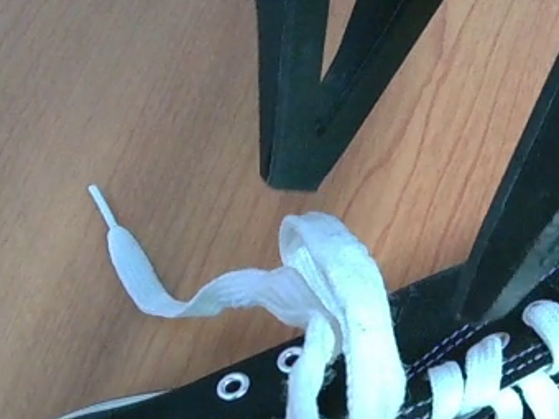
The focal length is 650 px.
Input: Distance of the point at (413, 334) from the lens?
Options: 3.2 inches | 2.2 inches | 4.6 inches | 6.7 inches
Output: 6.7 inches
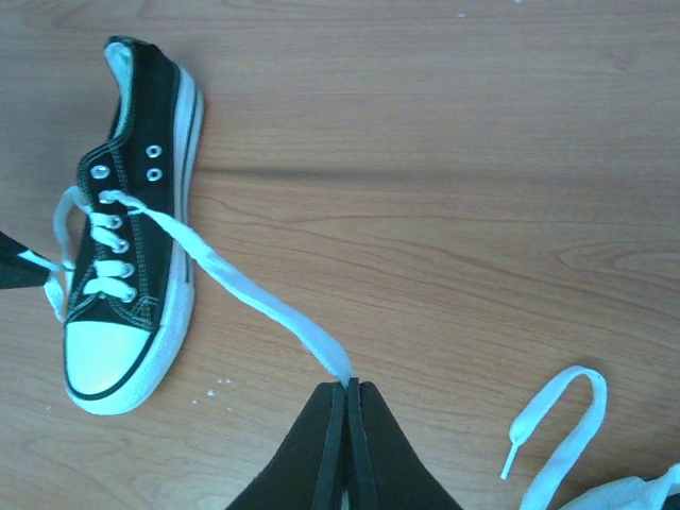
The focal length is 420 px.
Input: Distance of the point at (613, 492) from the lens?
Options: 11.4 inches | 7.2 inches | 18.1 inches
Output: 7.2 inches
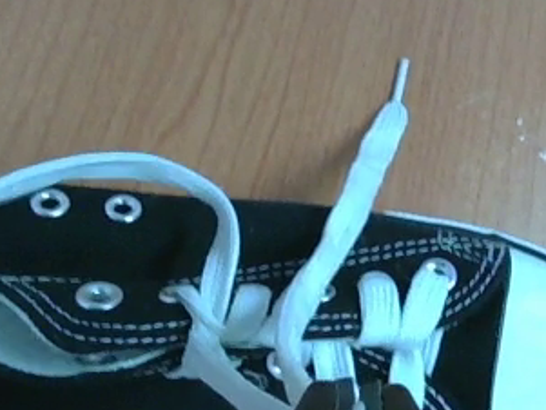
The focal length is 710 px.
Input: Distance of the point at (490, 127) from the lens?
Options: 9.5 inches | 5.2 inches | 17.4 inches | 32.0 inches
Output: 9.5 inches
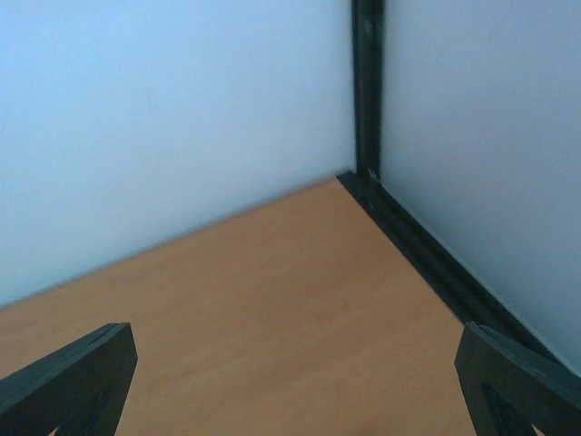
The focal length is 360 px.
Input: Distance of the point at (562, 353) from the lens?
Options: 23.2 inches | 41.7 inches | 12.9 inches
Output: 12.9 inches
